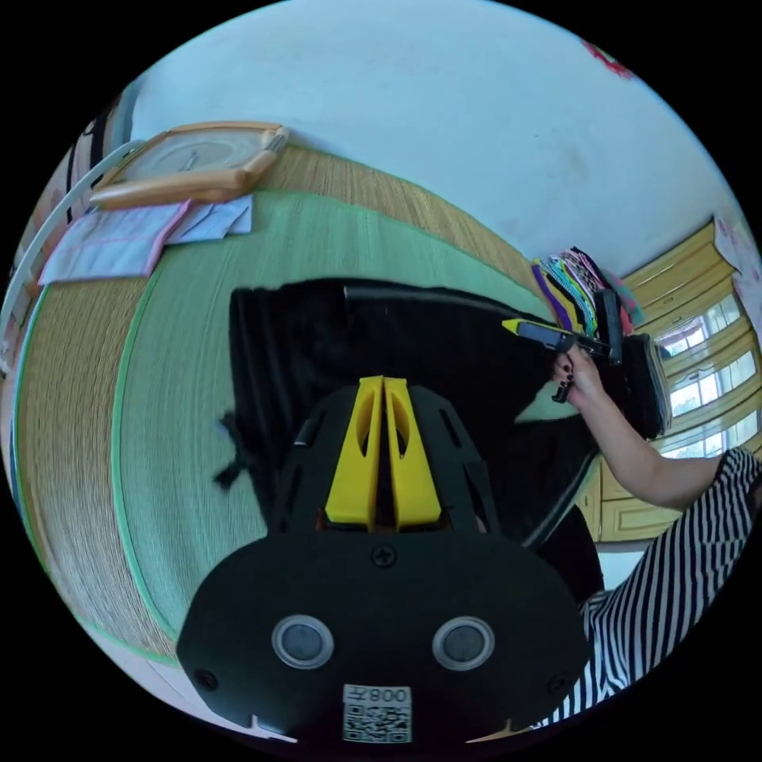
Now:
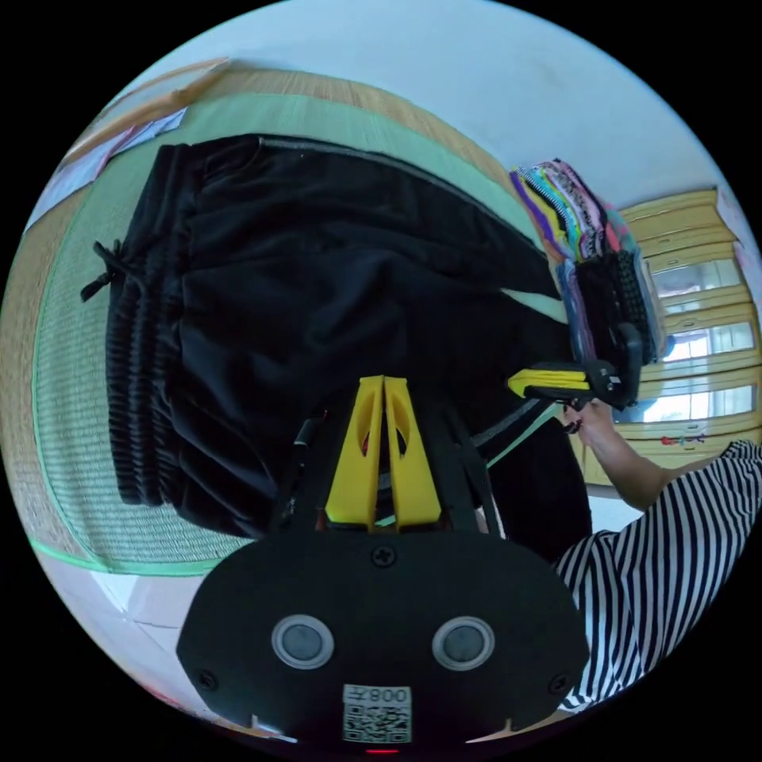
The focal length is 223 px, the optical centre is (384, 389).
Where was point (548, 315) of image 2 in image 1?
[570, 417]
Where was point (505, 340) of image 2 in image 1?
[539, 464]
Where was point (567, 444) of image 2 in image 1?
[584, 529]
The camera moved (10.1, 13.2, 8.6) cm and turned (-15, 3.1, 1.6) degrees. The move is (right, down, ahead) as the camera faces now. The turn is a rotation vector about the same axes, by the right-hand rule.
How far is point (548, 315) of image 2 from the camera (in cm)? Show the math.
In image 1: (570, 417)
Lens distortion: too large to triangulate
Depth by eye: about 52.6 cm
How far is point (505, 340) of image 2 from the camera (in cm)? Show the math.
In image 1: (539, 464)
Lens distortion: too large to triangulate
Depth by eye: about 36.2 cm
